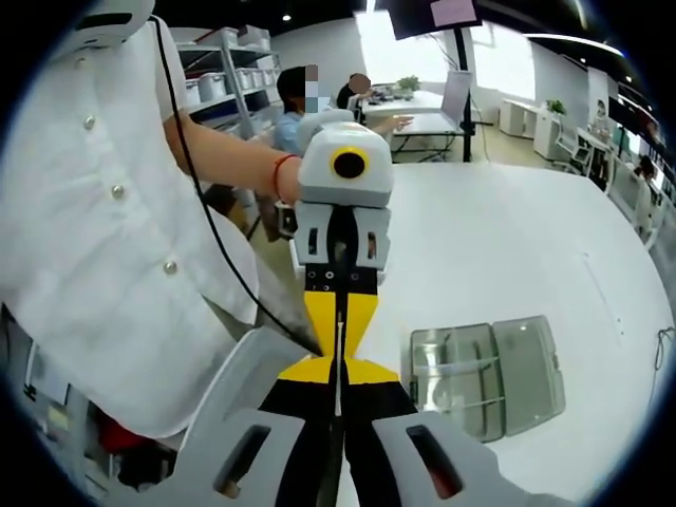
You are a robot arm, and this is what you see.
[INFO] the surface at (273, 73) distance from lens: 201cm
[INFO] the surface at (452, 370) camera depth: 24cm
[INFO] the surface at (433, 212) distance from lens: 49cm
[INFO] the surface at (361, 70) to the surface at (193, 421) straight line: 496cm
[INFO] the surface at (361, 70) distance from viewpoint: 321cm
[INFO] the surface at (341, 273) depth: 17cm
